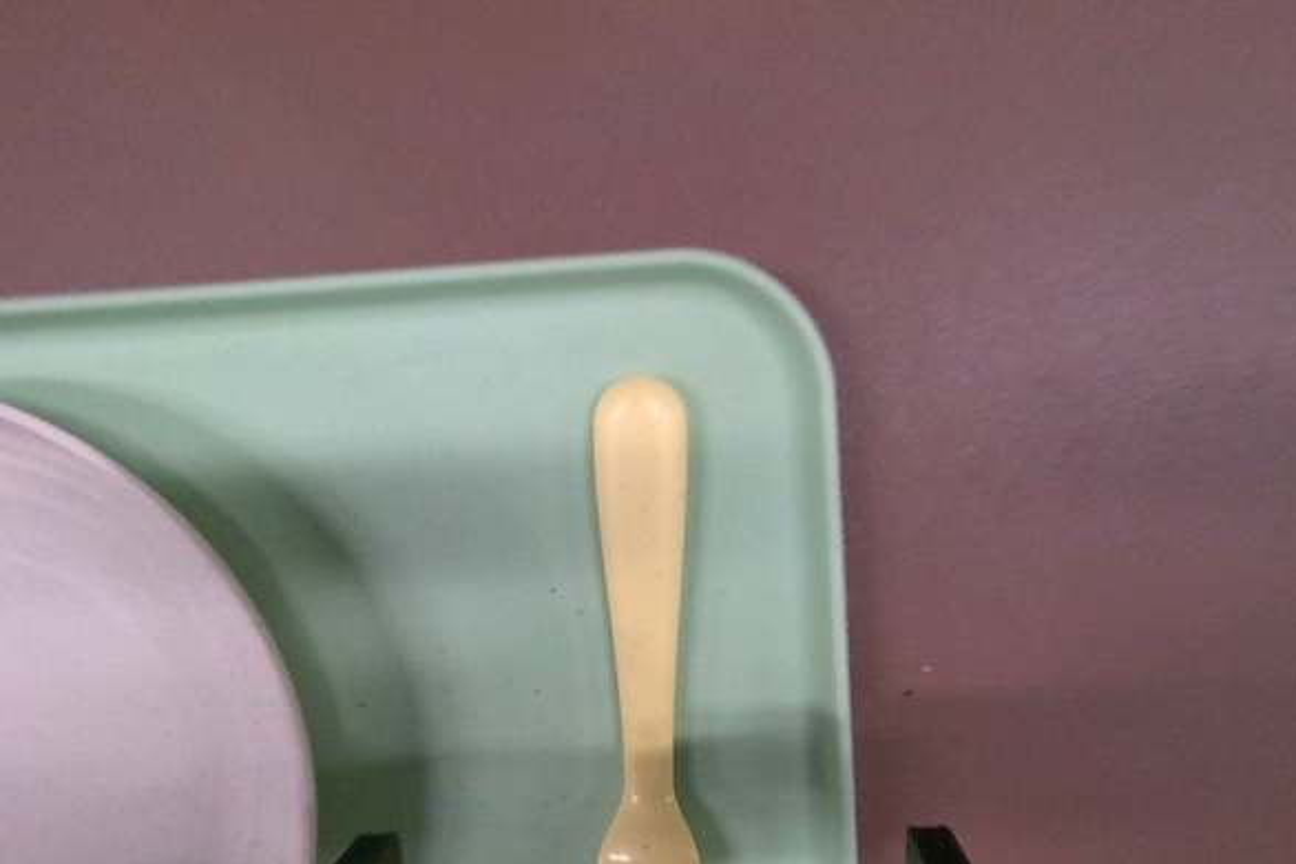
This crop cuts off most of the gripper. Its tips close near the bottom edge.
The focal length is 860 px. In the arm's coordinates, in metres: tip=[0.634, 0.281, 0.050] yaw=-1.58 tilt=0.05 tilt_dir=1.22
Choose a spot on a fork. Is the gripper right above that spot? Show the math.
Fork: pixel (642, 688)
Going straight down, the gripper lands at: (676, 757)
Error right in the image ≈ -0.008 m
Error up in the image ≈ 0.018 m
Image right, in the arm's axes = (cos(yaw), sin(yaw)) = (cos(-1.58), sin(-1.58)) = (-0.009, -1.000)
Image up, in the arm's axes = (-sin(yaw), cos(yaw)) = (1.000, -0.009)
Move = error right × image right + error up × image up = -0.008 × (-0.009, -1.000) + 0.018 × (1.000, -0.009) = (0.018, 0.008) m
New position = tip + move = (0.634, 0.281) + (0.018, 0.008) = (0.652, 0.289) m
Distance to move = √(0.018² + 0.008²) = 0.01970 m
Lined up (within 0.02 m)? 0.01970 < 0.02, so yes
